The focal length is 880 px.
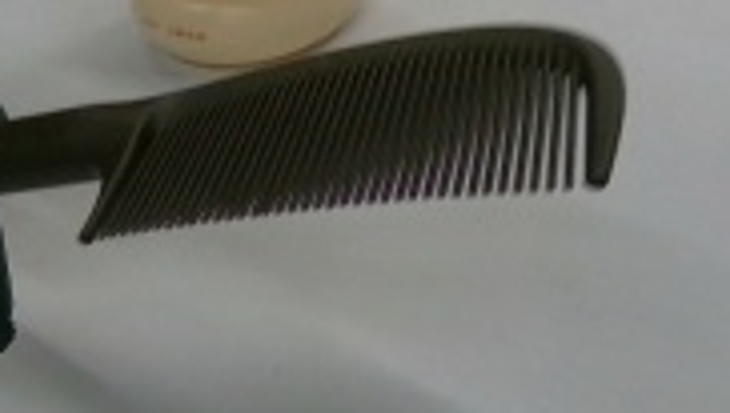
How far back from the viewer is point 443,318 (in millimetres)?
250

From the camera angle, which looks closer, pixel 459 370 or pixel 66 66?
pixel 459 370

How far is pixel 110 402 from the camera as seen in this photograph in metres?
0.239

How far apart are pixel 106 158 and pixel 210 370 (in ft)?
0.251

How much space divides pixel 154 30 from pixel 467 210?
16.5 cm

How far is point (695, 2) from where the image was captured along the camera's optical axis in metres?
0.373

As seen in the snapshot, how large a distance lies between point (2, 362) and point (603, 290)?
0.571 feet

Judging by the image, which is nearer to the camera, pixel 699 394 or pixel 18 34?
pixel 699 394

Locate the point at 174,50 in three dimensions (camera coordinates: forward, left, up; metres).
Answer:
(0.369, 0.081, 0.067)

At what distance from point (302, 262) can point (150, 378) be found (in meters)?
0.058

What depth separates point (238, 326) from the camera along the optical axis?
25.6cm

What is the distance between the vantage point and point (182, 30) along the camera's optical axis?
1.168 ft

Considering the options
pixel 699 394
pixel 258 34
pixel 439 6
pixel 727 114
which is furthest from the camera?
pixel 439 6

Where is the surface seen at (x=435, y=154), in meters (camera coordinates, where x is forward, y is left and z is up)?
(0.159, -0.013, 0.010)

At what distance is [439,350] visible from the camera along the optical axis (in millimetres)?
241

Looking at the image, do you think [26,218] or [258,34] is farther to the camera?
[258,34]

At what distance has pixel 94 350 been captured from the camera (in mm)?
255

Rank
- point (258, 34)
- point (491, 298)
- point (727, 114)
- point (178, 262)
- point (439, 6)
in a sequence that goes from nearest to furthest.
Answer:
point (491, 298) < point (178, 262) < point (727, 114) < point (258, 34) < point (439, 6)

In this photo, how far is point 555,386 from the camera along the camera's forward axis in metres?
0.228

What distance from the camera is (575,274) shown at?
0.258 metres

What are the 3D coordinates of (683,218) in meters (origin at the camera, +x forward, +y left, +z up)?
(0.271, -0.099, -0.004)

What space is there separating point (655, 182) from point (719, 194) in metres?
0.020

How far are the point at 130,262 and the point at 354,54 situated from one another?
134 mm
